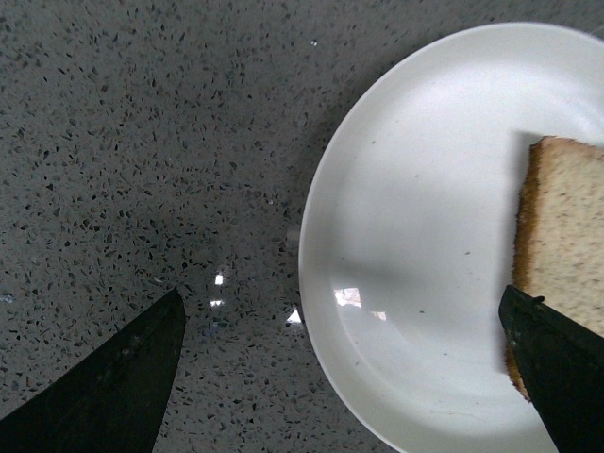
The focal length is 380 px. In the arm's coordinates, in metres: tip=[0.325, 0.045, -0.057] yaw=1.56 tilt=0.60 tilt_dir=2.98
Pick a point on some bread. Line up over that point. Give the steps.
Bread: pixel (566, 256)
Going straight down, the gripper lands at: (315, 288)
Offset right in the image ≈ 0.105 m
Offset up in the image ≈ 0.015 m
Image right, in the arm's axes = (cos(yaw), sin(yaw)) = (cos(1.56), sin(1.56)) = (0.011, 1.000)
Image up, in the arm's axes = (-sin(yaw), cos(yaw)) = (-1.000, 0.011)
Move = offset right × image right + offset up × image up = 0.105 × (0.011, 1.000) + 0.015 × (-1.000, 0.011) = (-0.014, 0.105) m
New position = tip + move = (0.325, 0.045) + (-0.014, 0.105) = (0.311, 0.150) m
Length of the move = √((-0.014)² + 0.105²) = 0.106 m
Already lined up (within 0.02 m)? 0.106 ≥ 0.02, so no
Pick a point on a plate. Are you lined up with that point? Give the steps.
Plate: pixel (415, 237)
Going straight down, the gripper lands at: (315, 288)
Offset right in the image ≈ 0.045 m
Offset up in the image ≈ 0.021 m
Image right, in the arm's axes = (cos(yaw), sin(yaw)) = (cos(1.56), sin(1.56)) = (0.011, 1.000)
Image up, in the arm's axes = (-sin(yaw), cos(yaw)) = (-1.000, 0.011)
Move = offset right × image right + offset up × image up = 0.045 × (0.011, 1.000) + 0.021 × (-1.000, 0.011) = (-0.021, 0.045) m
New position = tip + move = (0.325, 0.045) + (-0.021, 0.045) = (0.304, 0.090) m
Length of the move = √((-0.021)² + 0.045²) = 0.050 m
Lined up (within 0.02 m)? 0.050 ≥ 0.02, so no
